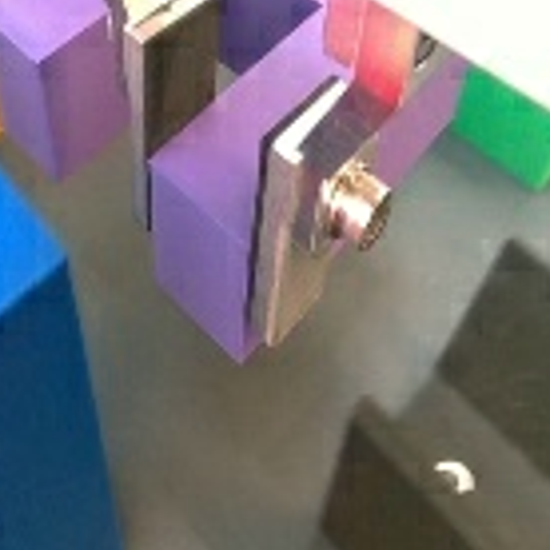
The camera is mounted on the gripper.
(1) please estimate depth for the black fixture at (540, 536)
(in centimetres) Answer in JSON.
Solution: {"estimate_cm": 19.0}
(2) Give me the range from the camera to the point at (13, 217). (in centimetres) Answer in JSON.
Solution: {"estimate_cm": 10.6}
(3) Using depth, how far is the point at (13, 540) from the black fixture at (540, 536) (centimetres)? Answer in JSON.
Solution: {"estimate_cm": 14.9}
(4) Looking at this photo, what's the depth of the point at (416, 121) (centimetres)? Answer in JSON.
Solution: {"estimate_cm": 19.2}
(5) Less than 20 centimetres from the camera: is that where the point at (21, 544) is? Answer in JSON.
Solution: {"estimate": true}
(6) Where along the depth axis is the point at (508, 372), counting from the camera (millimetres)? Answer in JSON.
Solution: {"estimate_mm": 206}
